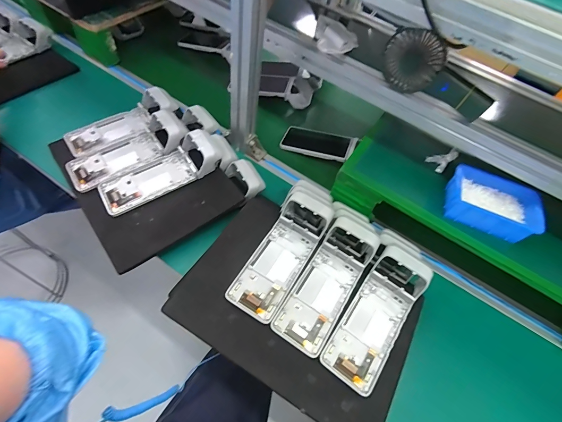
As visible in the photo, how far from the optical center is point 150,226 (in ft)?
1.722

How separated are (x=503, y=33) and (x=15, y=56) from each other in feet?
3.133

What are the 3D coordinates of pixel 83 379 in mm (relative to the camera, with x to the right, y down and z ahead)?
(-192, 163, 292)

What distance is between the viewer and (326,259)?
1.673ft

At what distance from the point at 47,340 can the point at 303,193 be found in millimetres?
394

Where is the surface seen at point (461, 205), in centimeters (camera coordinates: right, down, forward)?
(30.2, -0.9, 50.4)

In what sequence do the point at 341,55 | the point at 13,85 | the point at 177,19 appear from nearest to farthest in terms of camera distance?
the point at 341,55, the point at 13,85, the point at 177,19

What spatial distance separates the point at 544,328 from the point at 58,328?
0.738m

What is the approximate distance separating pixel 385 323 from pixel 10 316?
45.2 cm

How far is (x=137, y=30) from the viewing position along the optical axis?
2.748 feet

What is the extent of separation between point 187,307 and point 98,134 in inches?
16.35

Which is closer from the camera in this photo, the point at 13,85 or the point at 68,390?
the point at 68,390

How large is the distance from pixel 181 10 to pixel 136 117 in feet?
1.578

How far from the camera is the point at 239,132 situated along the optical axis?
644 millimetres

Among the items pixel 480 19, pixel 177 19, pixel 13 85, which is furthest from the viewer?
pixel 177 19

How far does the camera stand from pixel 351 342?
0.449m

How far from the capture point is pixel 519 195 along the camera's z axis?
21.12 inches

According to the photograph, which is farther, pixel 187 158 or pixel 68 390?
pixel 187 158

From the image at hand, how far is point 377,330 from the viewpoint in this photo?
1.510ft

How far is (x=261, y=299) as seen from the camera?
1.515 ft

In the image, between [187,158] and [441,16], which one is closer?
[441,16]

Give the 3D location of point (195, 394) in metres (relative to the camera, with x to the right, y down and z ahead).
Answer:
(-0.157, 0.337, 0.551)

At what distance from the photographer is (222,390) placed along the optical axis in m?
0.564
